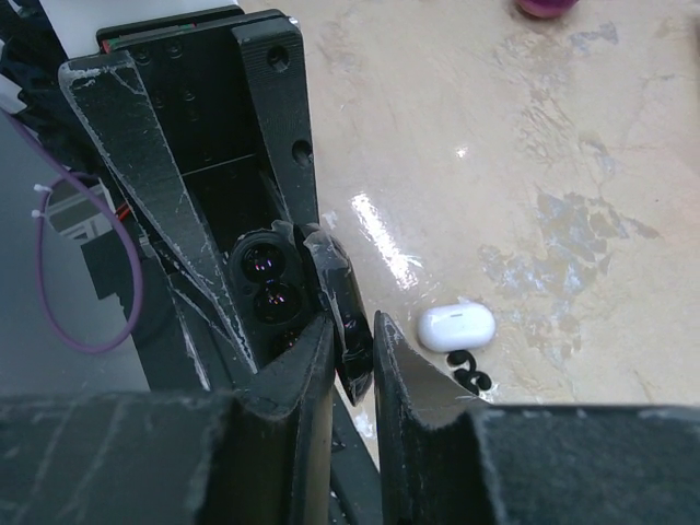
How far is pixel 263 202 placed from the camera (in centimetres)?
19.4

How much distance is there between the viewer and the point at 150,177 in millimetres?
141

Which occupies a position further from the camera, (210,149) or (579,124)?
(579,124)

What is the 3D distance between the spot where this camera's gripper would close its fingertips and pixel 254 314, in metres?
0.034

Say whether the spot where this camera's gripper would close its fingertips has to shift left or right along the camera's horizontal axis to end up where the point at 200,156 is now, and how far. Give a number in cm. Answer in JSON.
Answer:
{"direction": "left", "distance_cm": 6.1}

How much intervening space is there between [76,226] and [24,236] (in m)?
0.057

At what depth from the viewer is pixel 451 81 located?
0.480m

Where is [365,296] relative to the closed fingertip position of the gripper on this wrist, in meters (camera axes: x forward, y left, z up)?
(0.258, -0.008, -0.008)

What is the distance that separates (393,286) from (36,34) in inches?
12.06

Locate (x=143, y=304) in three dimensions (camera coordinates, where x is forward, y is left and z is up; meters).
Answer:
(0.411, 0.206, -0.034)

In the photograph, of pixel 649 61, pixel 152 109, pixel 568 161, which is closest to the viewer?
pixel 152 109

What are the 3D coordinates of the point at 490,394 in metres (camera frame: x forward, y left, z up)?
(0.372, -0.114, -0.109)

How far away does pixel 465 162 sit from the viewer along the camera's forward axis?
0.446m

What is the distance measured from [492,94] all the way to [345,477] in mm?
415

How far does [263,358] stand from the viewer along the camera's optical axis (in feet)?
0.491

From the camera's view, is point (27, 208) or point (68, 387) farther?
point (27, 208)

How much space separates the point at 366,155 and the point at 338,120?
0.182 feet

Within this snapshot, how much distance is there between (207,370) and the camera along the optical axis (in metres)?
0.389

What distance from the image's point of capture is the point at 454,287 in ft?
1.328

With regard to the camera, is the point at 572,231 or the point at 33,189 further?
the point at 33,189

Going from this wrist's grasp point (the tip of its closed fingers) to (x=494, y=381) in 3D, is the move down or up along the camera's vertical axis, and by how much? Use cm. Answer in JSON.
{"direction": "down", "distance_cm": 8.0}

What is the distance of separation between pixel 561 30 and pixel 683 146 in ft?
0.617

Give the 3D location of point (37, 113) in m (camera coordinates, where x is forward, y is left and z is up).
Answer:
(0.308, 0.232, 0.113)

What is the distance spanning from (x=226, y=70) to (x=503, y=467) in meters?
0.158

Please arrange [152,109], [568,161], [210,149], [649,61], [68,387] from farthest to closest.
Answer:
[649,61] > [568,161] > [68,387] > [210,149] > [152,109]

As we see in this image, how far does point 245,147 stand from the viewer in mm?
176

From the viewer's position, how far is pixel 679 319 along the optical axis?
1.252 ft
